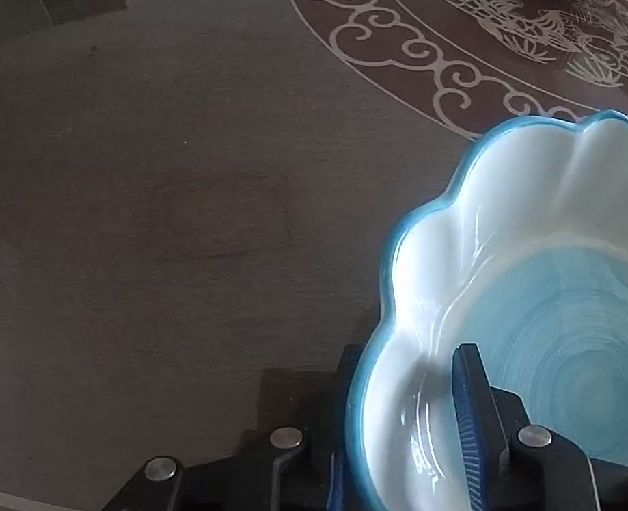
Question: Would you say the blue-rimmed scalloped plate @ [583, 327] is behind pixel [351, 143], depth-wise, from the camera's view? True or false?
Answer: False

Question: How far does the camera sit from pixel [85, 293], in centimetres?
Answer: 14.3

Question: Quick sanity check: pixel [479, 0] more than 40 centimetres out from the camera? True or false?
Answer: False

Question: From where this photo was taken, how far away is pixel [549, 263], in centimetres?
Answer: 12.8

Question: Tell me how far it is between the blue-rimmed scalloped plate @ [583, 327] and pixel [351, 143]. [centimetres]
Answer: 11.2

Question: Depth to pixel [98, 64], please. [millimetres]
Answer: 182

